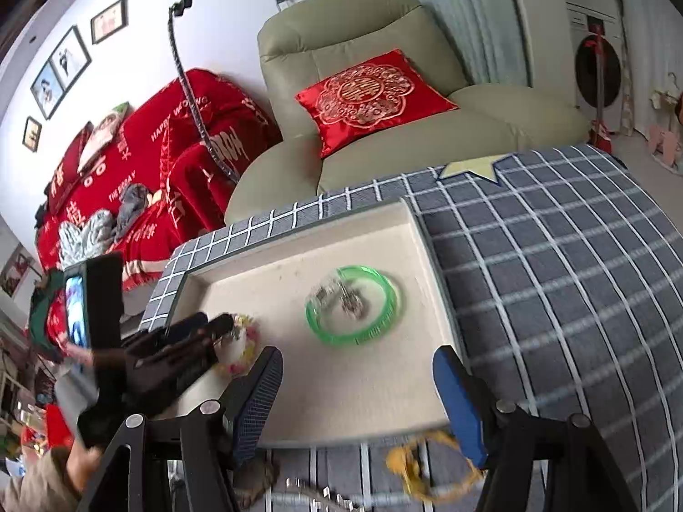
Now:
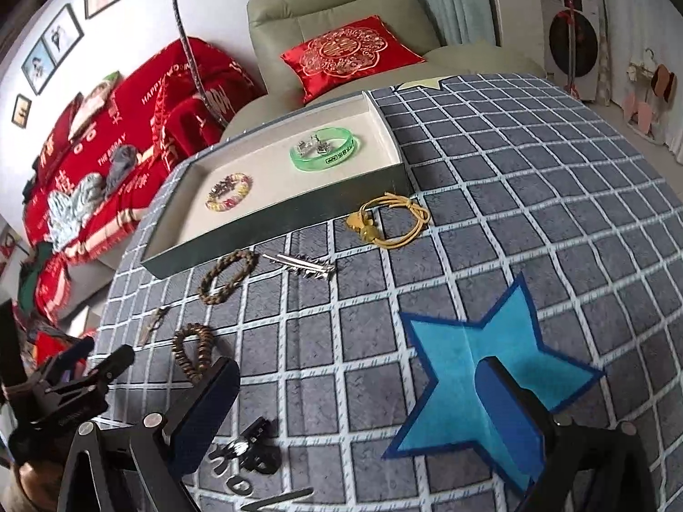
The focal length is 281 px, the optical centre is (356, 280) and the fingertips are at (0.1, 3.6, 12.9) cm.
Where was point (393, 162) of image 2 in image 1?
[446, 344]
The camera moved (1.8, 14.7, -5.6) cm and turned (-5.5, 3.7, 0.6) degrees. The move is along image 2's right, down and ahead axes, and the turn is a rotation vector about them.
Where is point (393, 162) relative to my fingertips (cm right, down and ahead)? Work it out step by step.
Match in image 1: (446, 344)
Lens distortion: too large to triangulate
Depth by eye ~ 25.4 cm
Right of the camera ~ 3.6 cm
Down from the camera ~ -11.5 cm
From the fingertips = (right, down, depth) - fingertips = (3.6, -11.5, 25.4) - (0.1, 3.6, 12.9) = (3.5, -15.1, 12.5) cm
If I closed now, would that point be between the fingertips? no
